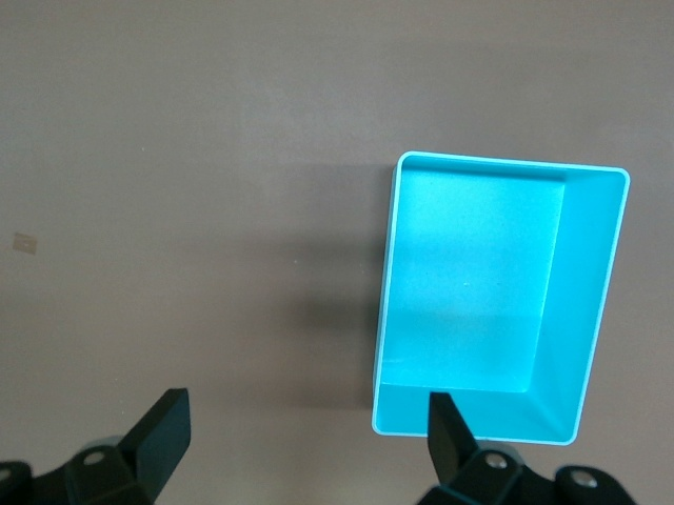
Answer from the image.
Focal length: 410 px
How far from the camera would you say the spot at (37, 160) is (m)? 0.51m from the camera.
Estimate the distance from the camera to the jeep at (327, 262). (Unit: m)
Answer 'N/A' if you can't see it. N/A
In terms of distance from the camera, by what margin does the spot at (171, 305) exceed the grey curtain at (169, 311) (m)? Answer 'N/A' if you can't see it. N/A
